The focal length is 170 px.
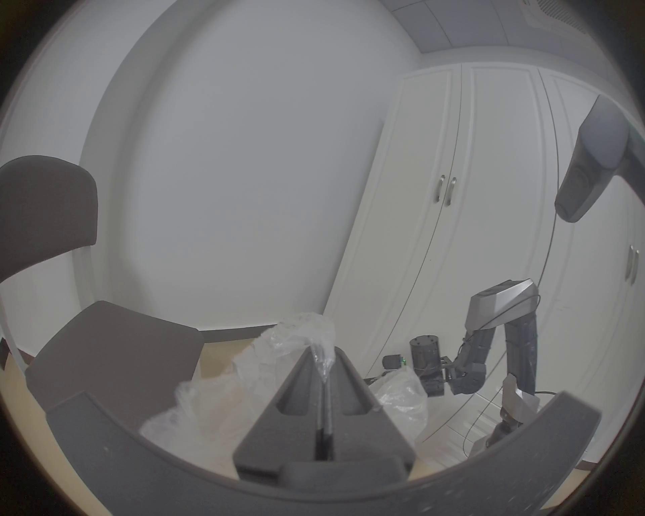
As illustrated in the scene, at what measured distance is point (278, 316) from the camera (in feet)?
3.448

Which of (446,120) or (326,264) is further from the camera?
(326,264)

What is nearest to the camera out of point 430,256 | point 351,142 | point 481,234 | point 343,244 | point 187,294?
point 481,234

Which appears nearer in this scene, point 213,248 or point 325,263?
point 213,248

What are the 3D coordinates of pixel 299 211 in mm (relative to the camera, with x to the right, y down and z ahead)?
(-118, -251, 891)

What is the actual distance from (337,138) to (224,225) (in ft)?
2.497

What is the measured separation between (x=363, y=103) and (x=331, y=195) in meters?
0.665

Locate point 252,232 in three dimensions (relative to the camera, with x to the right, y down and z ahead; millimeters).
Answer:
(-327, -127, 780)

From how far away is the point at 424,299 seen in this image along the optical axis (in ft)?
1.893

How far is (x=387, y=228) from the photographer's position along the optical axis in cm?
72.1

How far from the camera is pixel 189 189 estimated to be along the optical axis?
1.817 ft

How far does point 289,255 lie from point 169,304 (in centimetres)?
65.9

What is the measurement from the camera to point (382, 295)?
70.9 cm

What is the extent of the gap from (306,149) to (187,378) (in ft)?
3.185

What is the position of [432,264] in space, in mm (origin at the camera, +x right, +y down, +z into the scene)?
(401, 18, 568)

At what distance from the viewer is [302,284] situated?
3.543ft

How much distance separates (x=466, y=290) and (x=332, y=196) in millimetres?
812

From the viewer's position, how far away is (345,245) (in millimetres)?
1176

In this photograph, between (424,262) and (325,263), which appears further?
(325,263)

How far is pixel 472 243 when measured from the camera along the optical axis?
0.466 metres

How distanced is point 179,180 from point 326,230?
0.796 meters

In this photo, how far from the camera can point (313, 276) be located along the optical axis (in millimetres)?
1115

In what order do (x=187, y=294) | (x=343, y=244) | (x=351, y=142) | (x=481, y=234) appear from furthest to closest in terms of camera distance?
1. (x=343, y=244)
2. (x=351, y=142)
3. (x=187, y=294)
4. (x=481, y=234)
